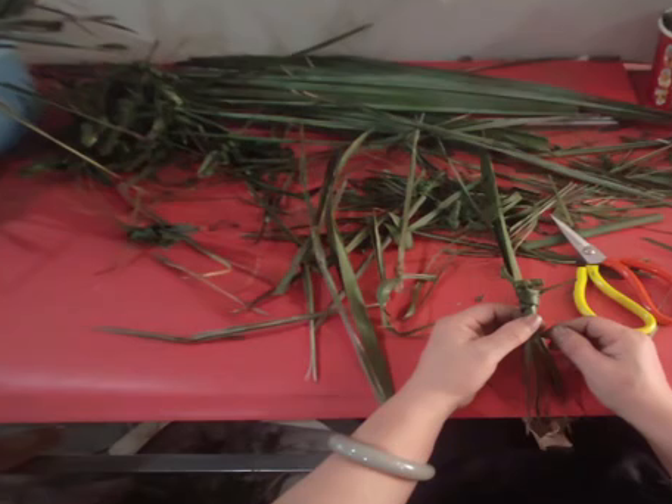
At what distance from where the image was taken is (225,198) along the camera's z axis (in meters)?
0.592

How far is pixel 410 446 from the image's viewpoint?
0.916ft

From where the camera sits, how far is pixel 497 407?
12.58 inches

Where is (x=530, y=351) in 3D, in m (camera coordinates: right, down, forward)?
(0.134, 0.090, 0.306)

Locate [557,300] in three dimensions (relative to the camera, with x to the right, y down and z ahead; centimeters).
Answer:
(18.7, 4.8, 37.7)

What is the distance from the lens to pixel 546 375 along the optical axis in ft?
1.025

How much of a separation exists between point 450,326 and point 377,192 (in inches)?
11.10

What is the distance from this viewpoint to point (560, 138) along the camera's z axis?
0.576 m

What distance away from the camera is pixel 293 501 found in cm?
26.1

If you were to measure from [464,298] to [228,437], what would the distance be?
0.916m

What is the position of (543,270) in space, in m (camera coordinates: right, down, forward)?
(0.184, 0.015, 0.407)

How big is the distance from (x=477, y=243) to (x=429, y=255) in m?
0.050

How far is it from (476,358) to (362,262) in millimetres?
204

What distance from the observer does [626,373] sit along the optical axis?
9.84 inches

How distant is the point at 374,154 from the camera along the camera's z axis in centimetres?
58.4

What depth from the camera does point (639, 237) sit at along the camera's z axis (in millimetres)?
417
